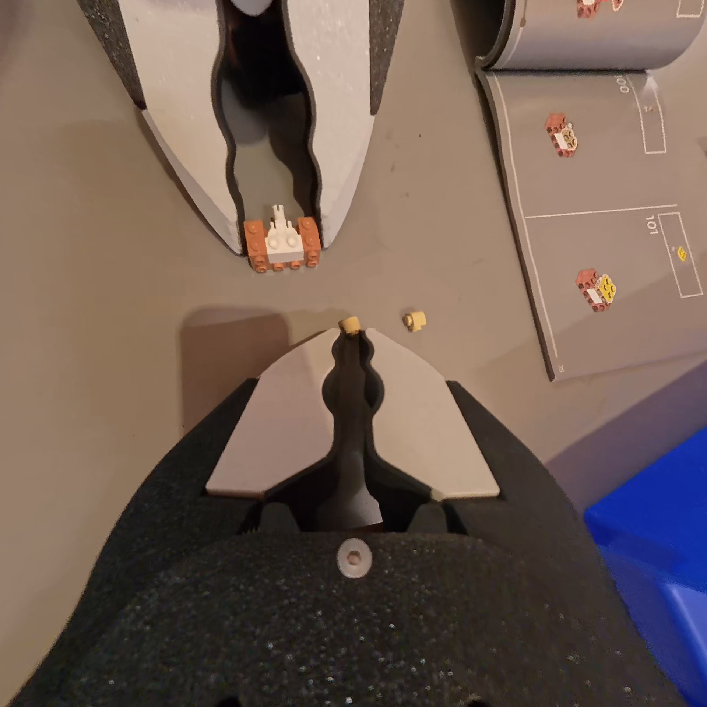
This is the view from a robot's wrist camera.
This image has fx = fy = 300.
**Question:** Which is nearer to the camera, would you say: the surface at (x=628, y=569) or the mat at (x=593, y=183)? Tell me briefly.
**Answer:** Looks like the surface at (x=628, y=569).

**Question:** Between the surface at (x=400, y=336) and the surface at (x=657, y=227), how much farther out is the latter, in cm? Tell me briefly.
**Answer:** Around 3.5 cm deeper.

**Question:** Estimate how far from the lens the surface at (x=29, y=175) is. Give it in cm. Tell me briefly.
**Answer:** About 13.2 cm.

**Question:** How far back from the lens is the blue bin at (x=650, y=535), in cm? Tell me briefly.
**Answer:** About 12.2 cm.

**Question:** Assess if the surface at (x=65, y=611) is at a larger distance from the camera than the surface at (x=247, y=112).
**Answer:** no

